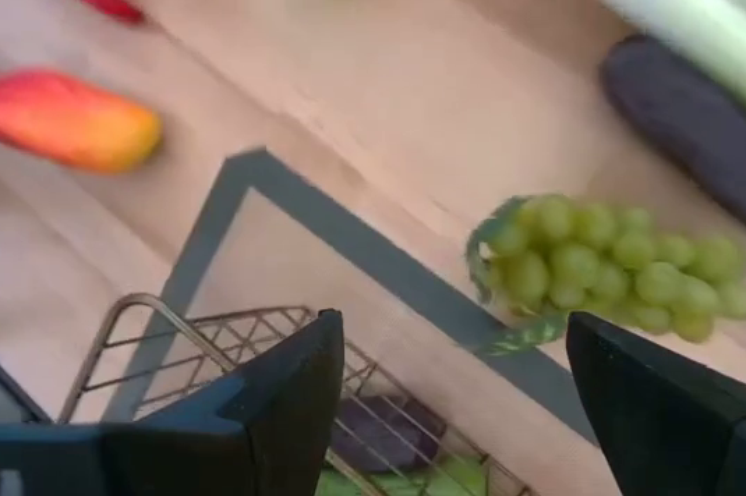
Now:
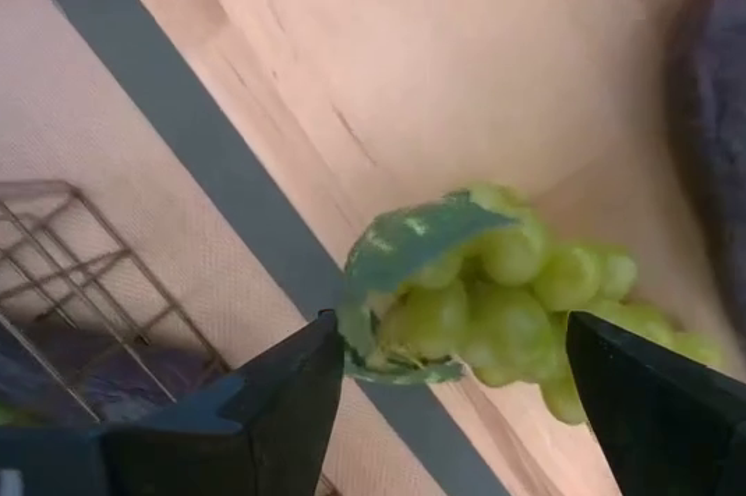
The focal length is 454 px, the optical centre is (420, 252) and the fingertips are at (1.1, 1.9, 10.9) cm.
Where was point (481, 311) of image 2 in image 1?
[552, 262]
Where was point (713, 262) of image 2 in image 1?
[713, 195]
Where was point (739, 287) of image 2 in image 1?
[733, 201]
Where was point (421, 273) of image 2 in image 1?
[495, 248]
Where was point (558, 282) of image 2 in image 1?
[590, 229]
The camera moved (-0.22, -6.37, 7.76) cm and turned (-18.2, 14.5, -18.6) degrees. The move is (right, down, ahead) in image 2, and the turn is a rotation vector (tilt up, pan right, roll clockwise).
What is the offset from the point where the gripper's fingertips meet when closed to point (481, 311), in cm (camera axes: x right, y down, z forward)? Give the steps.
Match in image 1: (552, 262)
Lens distortion: small
Without the rotation = (552, 262) rotated by (18.2, -14.5, 18.6) degrees = (450, 142)
Disparity in y = 142 - 311 = -169 px
Pixels from centre = 142 - 252 = -110 px
Depth = (focal length × move down - pixels from centre × move ahead) / disparity = (454 × (-6.37) - (-110) × 7.76) / (-169) = (-2891.98 - (-853.6)) / (-169) = -2038.38 / (-169) = 12.1 cm
Right of the camera = (x - centre x) × depth / focal length = (481 - 420) × 12.1 / 454 = 1.6 cm
Down from the camera = (y - centre y) × depth / focal length = (311 - 252) × 12.1 / 454 = 1.6 cm
Offset = (right, down, depth) - fingertips = (1.6, 1.6, 12.1) - (1.1, 1.9, 10.9) = (0.5, -0.3, 1.2) cm
Between the fingers? maybe
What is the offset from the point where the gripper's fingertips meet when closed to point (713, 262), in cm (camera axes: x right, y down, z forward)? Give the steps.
Match in image 1: (713, 195)
Lens distortion: small
Without the rotation = (713, 195) rotated by (18.2, -14.5, 18.6) degrees = (608, 133)
Disparity in y = 133 - 262 = -129 px
Pixels from centre = 133 - 252 = -119 px
Depth = (focal length × move down - pixels from centre × move ahead) / disparity = (454 × (-6.37) - (-119) × 7.76) / (-129) = (-2891.98 - (-923.44)) / (-129) = -1968.54 / (-129) = 15.3 cm
Right of the camera = (x - centre x) × depth / focal length = (713 - 420) × 15.3 / 454 = 9.9 cm
Down from the camera = (y - centre y) × depth / focal length = (262 - 252) × 15.3 / 454 = 0.3 cm
Offset = (right, down, depth) - fingertips = (9.9, 0.3, 15.3) - (1.1, 1.9, 10.9) = (8.8, -1.6, 4.4) cm
Between the fingers? no
